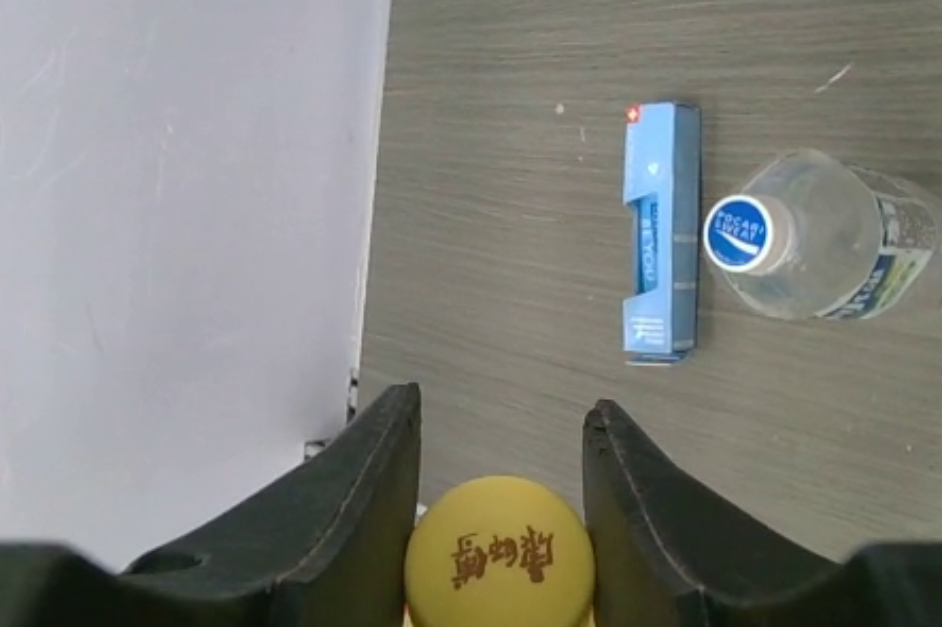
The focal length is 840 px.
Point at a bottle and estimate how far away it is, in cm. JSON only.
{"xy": [832, 241], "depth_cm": 32.0}
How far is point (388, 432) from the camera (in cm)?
12.1
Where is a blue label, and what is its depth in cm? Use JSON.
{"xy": [736, 230], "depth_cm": 31.1}
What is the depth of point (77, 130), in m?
0.654
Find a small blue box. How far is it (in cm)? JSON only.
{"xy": [662, 190], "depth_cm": 52.7}
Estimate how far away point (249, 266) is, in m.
0.788
